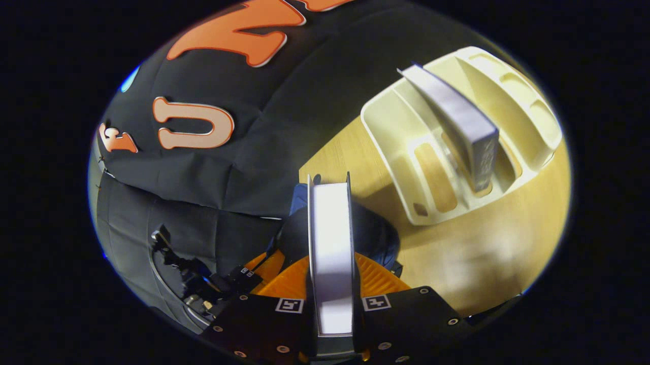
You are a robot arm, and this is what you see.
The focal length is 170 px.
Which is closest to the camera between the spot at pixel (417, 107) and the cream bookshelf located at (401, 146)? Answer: The spot at pixel (417, 107) sits closer.
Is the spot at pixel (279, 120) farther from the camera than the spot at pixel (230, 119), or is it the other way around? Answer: Farther: the spot at pixel (279, 120)
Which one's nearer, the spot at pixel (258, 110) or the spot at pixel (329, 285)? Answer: Looks like the spot at pixel (329, 285).
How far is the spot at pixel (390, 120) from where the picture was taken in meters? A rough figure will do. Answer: Looks like 0.28 m.
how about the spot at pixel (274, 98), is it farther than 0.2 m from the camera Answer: yep
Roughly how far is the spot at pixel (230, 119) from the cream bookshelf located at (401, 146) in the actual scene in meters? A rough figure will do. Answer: Looks like 0.48 m.
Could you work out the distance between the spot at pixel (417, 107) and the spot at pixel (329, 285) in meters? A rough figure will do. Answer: Straight line: 0.35 m.
